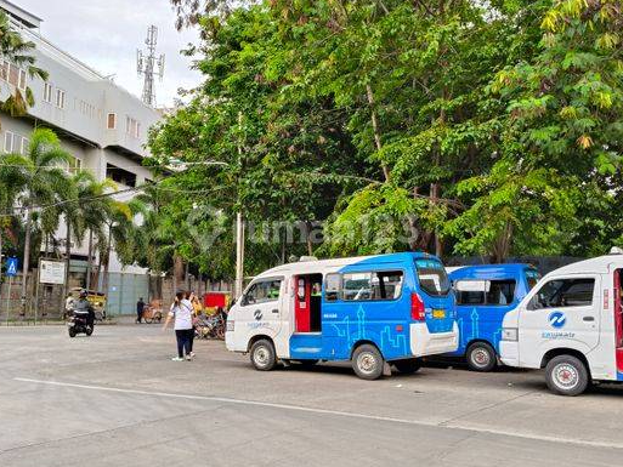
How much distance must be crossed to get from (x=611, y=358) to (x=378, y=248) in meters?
6.76

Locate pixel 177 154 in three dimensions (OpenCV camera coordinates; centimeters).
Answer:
(-530, -313, 2695)

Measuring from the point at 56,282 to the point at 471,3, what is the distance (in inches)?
1144

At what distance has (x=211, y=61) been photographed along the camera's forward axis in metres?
24.1

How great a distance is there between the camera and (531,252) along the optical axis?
21177mm

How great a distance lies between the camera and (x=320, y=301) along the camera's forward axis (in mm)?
14876

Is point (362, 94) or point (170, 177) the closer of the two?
point (362, 94)

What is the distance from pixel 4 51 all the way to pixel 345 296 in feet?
104

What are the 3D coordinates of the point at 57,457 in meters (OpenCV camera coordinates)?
(-2.46, 2.18, 6.60)

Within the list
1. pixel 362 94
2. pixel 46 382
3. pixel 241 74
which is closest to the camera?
pixel 46 382

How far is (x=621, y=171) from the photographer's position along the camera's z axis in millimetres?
15758

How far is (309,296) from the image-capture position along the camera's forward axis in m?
14.6

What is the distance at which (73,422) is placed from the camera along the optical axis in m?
8.45

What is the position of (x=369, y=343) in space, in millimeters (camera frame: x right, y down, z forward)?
(1113, 2112, 13081)

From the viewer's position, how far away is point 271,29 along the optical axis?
65.4ft

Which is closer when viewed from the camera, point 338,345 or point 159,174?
point 338,345

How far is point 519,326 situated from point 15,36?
34.9m

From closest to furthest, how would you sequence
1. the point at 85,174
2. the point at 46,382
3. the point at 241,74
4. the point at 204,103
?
the point at 46,382 < the point at 241,74 < the point at 204,103 < the point at 85,174

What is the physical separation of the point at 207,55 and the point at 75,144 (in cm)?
3166

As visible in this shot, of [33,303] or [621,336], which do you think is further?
[33,303]

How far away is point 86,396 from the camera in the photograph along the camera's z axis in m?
10.6

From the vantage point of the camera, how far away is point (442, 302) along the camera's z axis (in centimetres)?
1309

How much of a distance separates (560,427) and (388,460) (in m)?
2.92
